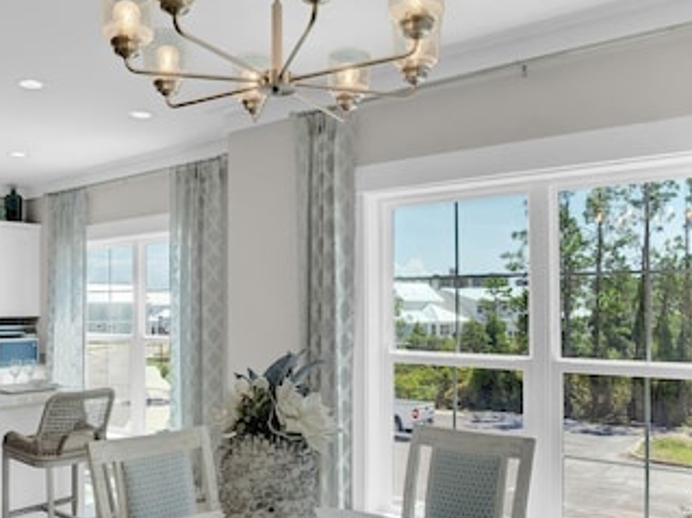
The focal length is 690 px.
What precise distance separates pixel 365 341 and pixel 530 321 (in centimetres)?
87

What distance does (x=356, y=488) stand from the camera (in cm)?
371

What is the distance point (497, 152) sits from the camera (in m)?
3.38

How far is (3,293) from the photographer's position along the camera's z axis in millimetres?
6186

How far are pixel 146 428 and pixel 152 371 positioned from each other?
1.59ft

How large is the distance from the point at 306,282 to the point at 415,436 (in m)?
1.53

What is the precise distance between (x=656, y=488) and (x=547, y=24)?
6.97ft

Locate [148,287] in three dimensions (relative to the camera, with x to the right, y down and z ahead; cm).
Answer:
(-167, 24, 566)

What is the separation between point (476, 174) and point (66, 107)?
2489 mm

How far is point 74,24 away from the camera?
119 inches

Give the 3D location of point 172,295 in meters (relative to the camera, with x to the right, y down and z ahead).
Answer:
(-1.28, 0.28, 4.94)

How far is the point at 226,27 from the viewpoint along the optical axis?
3.06 meters

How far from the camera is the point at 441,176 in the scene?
3528 mm

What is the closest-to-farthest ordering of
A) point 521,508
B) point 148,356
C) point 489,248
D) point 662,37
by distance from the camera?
point 521,508
point 662,37
point 489,248
point 148,356

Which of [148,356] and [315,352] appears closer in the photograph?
[315,352]

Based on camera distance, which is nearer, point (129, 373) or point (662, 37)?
point (662, 37)

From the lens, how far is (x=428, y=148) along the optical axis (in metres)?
3.62

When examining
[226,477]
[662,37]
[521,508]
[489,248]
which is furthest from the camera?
[489,248]

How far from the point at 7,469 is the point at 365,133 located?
2770 mm

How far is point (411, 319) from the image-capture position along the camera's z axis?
3836 mm

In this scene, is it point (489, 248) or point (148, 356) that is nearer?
point (489, 248)

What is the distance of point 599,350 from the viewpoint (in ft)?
10.9

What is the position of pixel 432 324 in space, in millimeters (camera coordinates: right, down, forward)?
(459, 363, 3765)
